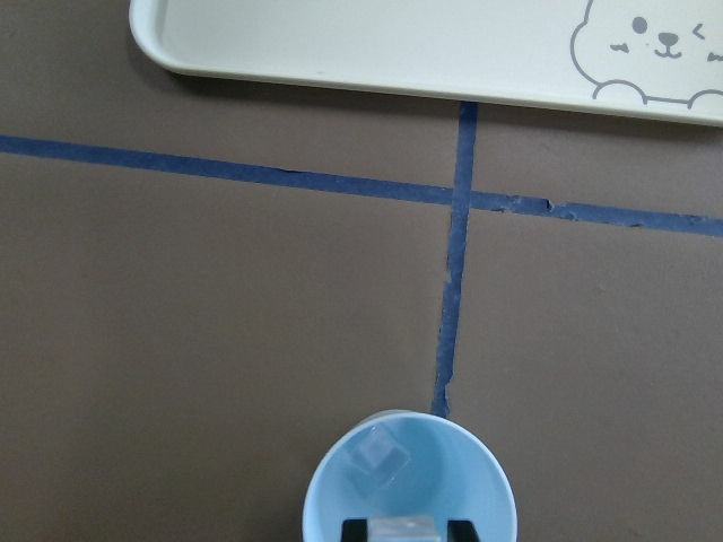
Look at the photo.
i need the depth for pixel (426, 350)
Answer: 27.7 centimeters
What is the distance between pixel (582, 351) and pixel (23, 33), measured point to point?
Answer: 35.9 centimeters
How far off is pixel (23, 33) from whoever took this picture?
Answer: 29.7 centimeters
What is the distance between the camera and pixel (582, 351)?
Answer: 27.7 centimeters
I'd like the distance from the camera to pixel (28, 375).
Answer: 27.3 centimeters
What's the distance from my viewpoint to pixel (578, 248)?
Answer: 28.4 centimeters
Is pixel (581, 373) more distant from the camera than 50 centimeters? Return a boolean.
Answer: False
